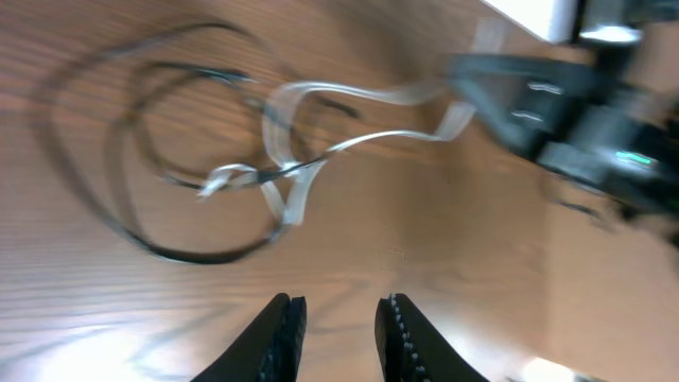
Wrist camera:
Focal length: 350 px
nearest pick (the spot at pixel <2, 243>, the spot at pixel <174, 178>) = the spot at pixel <2, 243>
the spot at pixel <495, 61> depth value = 232 millimeters
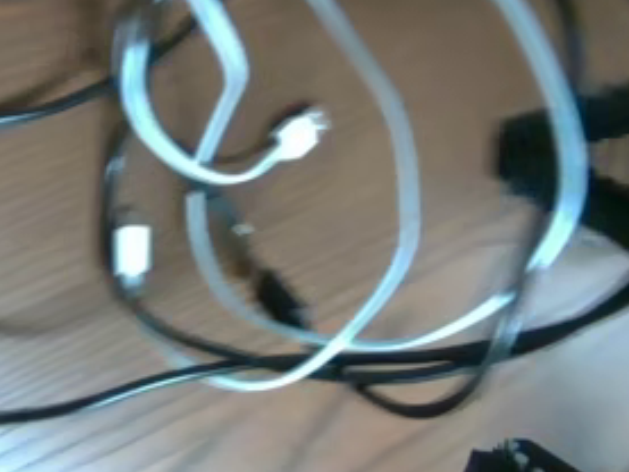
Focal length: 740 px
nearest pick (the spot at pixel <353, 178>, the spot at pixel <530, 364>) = the spot at pixel <353, 178>
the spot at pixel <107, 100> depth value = 262 millimeters
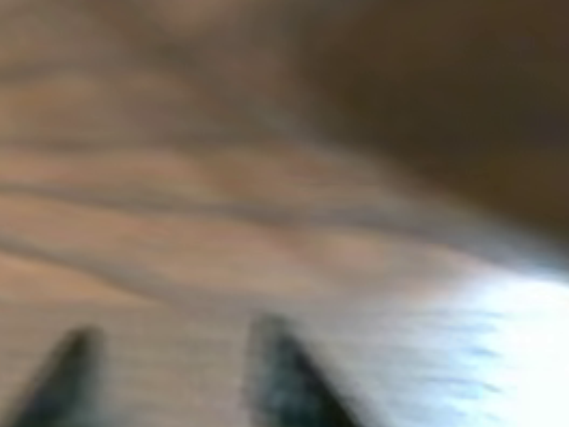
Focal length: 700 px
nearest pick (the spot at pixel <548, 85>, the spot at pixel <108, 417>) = the spot at pixel <548, 85>
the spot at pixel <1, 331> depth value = 191 millimeters
